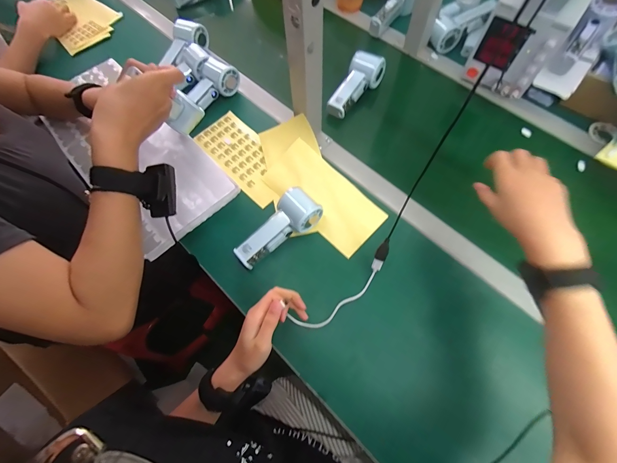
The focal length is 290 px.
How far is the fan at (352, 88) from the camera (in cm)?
60.1
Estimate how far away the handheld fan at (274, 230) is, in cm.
47.7
